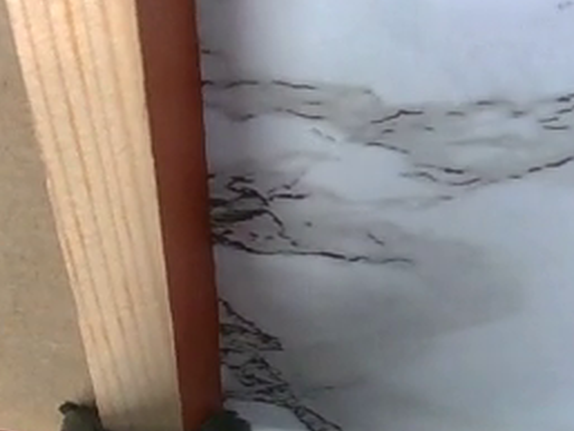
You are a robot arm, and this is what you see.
* **point (295, 264) depth estimate:** 0.126m
* **straight-line distance point (295, 264) to point (559, 315):** 0.036m
* **depth to point (266, 248):** 0.126m
* **measured depth of point (175, 164):** 0.107m
* **range point (266, 248) to point (179, 190):** 0.021m
* **depth to point (74, 345):** 0.139m
* **point (179, 190) depth from viewpoint:** 0.110m
